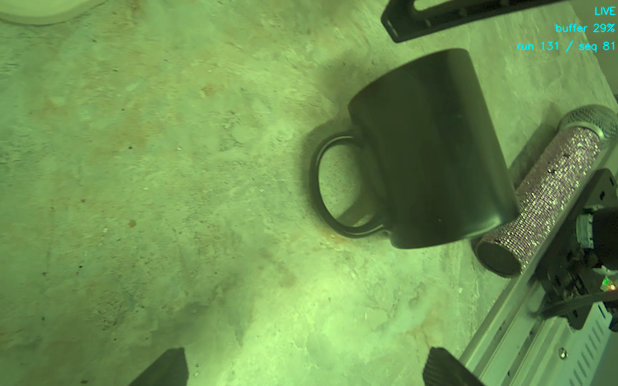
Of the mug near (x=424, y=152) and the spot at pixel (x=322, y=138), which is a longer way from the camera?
spot at pixel (x=322, y=138)

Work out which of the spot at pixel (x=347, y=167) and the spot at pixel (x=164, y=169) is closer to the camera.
spot at pixel (x=164, y=169)

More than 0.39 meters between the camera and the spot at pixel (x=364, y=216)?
no

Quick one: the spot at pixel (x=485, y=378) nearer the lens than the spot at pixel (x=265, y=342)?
no

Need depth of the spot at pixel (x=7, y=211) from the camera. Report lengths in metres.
0.133

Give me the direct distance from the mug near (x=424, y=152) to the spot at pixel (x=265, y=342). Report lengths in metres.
0.140

